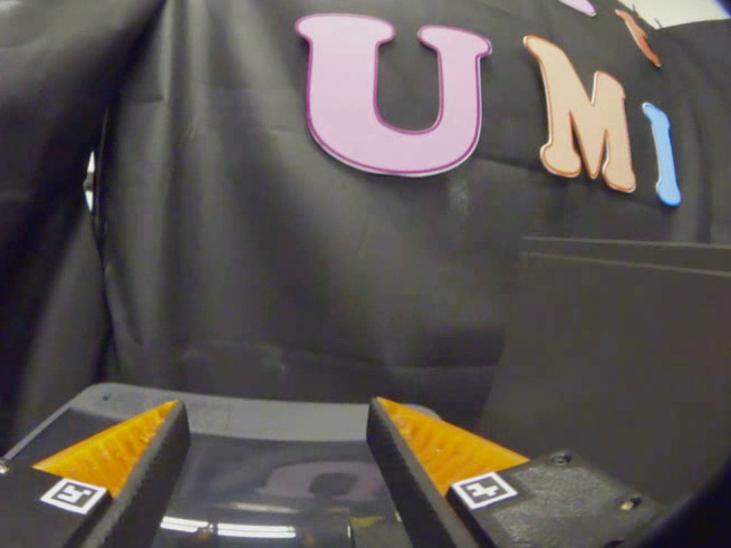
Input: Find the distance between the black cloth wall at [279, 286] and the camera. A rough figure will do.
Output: 50 cm.
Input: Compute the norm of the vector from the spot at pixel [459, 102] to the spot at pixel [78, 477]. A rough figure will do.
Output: 60 cm.
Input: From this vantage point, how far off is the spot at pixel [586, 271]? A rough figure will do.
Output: 23 cm.
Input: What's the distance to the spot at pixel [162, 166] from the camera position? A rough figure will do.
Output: 40 cm.
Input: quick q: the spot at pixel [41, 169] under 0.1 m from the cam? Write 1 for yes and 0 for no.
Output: 0
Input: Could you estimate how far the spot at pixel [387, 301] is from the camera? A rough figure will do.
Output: 53 cm.
